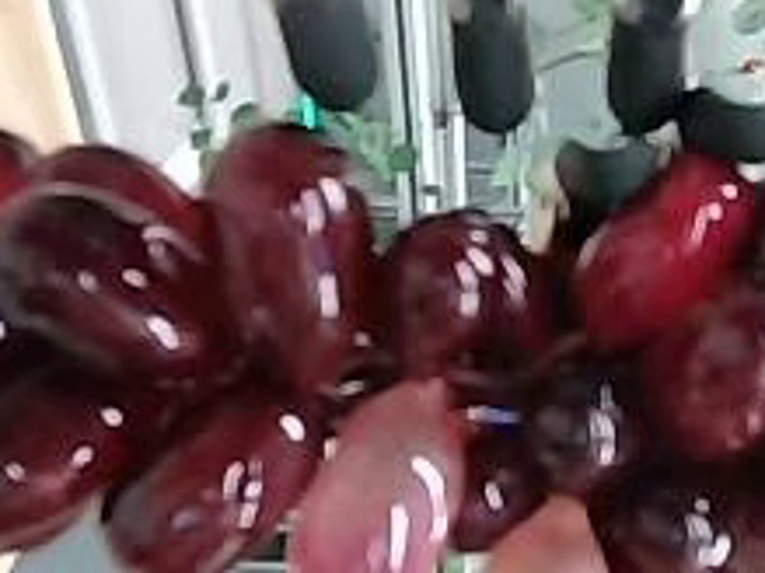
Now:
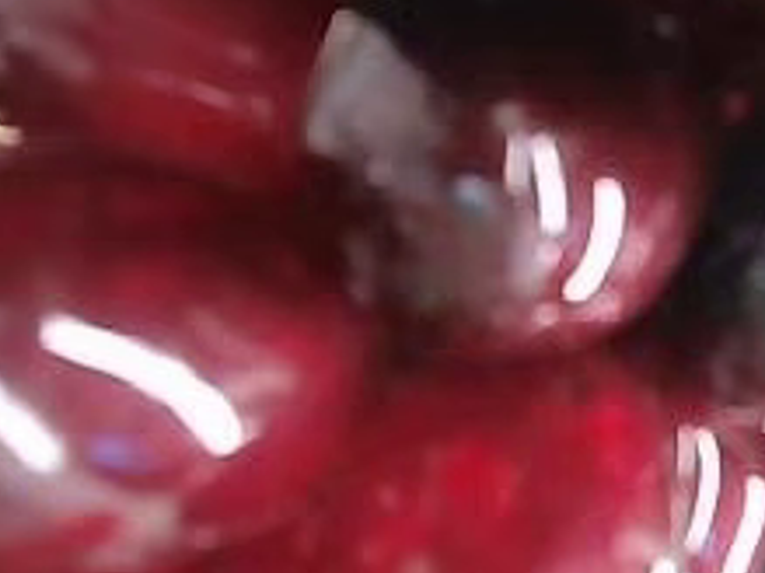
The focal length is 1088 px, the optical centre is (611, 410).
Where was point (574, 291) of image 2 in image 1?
moved
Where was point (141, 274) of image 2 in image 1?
moved
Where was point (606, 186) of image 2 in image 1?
moved
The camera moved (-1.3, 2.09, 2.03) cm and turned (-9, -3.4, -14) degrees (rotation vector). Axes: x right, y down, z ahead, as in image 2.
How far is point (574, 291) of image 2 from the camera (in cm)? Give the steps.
Match in image 1: it moved, so can't triangulate
Estimated depth: about 8.8 cm
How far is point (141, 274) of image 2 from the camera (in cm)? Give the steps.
Match in image 1: it moved, so can't triangulate
Estimated depth: about 7.6 cm
